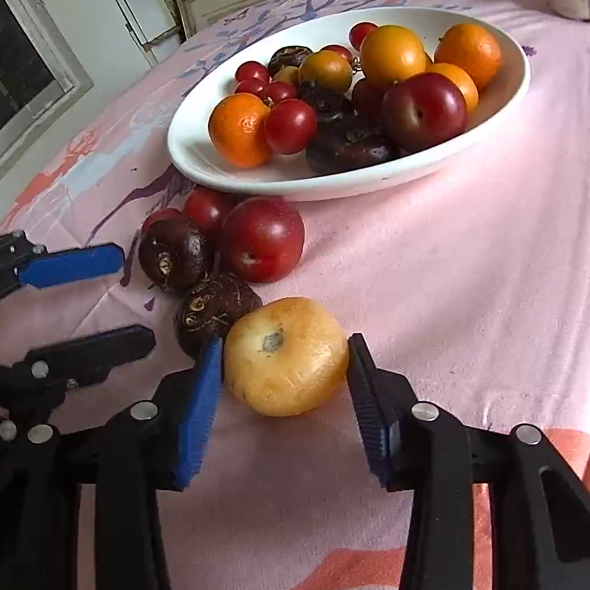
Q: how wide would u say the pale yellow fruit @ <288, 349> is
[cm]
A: Something like 4.3 cm.
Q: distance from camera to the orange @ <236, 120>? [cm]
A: Estimated at 18.8 cm.
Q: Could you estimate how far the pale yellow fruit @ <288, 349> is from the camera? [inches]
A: I'd estimate 4.4 in.
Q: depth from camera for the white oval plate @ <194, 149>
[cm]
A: Close to 23.3 cm.
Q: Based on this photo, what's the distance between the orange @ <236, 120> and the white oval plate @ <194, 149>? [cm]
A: ~5.7 cm
